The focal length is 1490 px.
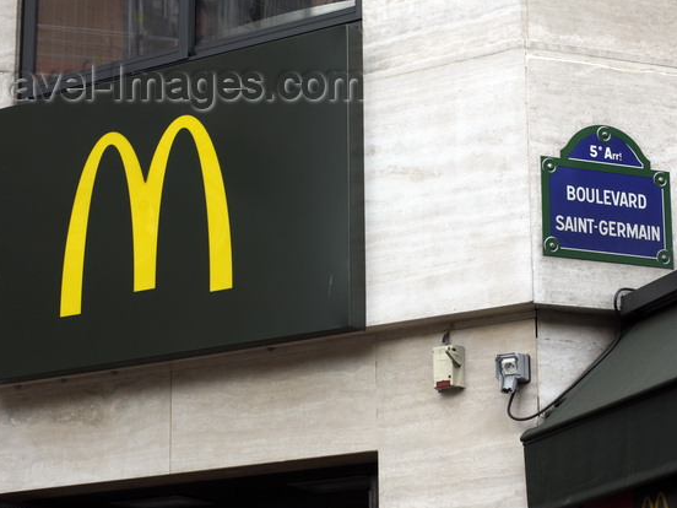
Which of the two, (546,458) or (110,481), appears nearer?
(546,458)

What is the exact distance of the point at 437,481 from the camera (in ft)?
23.6

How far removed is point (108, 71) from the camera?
29.7 feet

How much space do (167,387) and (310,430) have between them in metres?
0.95

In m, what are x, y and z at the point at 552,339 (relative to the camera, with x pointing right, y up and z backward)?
(1.02, -0.41, -7.13)

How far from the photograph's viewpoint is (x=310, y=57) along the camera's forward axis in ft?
26.0

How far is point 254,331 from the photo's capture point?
7698 mm

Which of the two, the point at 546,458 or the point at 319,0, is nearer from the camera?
the point at 546,458

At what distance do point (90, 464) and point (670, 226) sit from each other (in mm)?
3422

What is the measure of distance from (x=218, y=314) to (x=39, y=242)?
4.61 feet

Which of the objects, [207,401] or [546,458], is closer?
[546,458]

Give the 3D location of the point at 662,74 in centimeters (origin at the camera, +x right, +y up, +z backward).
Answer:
(167, 93, -768)

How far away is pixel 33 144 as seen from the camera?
8.80 metres

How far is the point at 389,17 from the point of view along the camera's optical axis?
7983mm

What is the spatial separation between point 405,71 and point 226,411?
2039 millimetres

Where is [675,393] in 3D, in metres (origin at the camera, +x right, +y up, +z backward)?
(1.38, -0.57, -6.13)

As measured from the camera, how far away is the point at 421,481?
7.25 m

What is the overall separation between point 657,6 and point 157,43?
3.00m

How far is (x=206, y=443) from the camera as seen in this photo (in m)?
7.95

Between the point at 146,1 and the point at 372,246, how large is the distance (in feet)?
8.11

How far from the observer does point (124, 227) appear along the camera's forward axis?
27.4 feet
